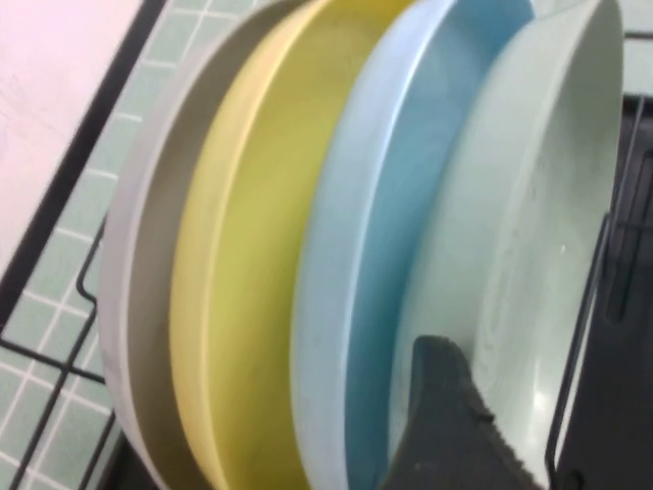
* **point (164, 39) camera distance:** 0.494 metres.
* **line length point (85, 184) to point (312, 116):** 0.341 metres.
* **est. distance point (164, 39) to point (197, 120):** 0.367 metres.
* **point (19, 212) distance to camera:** 0.434 metres.
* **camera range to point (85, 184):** 0.468 metres.
